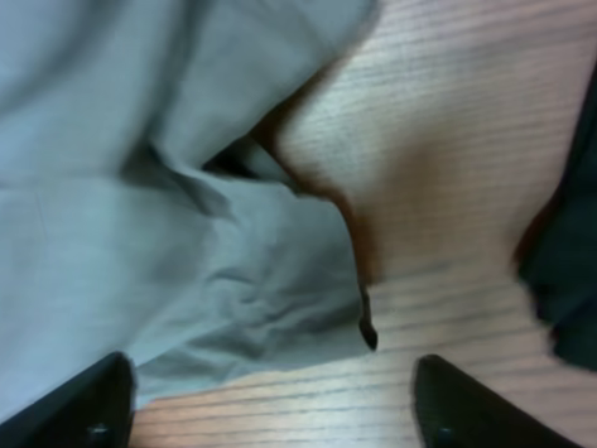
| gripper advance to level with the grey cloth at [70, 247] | 12.3 cm. |
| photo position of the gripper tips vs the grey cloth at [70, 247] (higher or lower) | Lower. |
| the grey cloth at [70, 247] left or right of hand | Left. |
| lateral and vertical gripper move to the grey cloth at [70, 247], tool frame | Left by 11.0 cm; down by 3.2 cm. |
